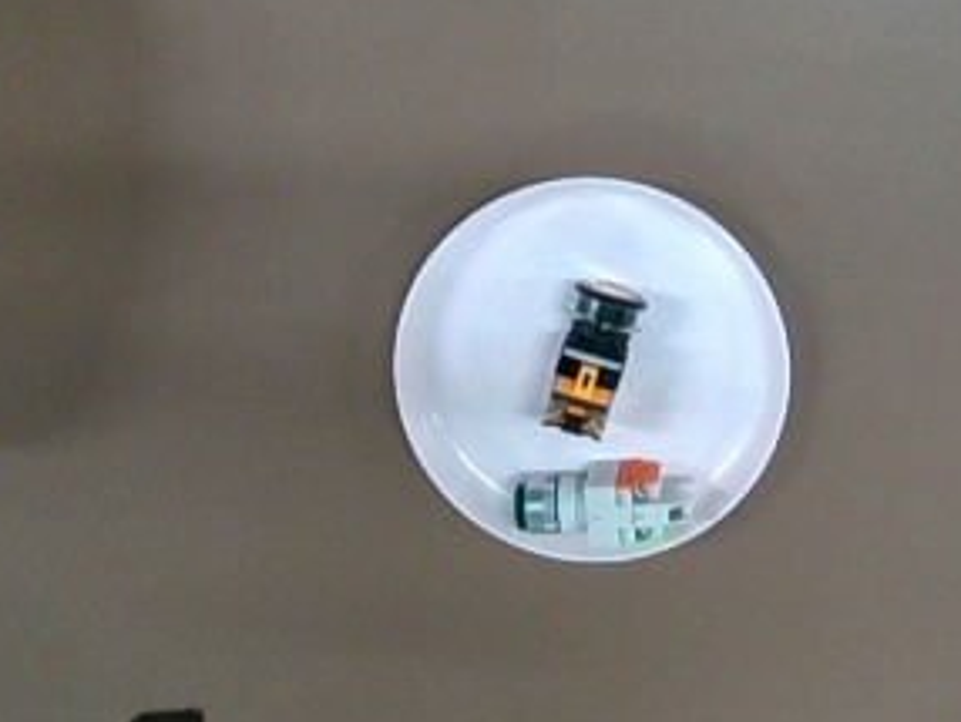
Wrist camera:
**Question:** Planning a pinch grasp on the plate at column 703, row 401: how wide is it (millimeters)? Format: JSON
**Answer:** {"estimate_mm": 184}

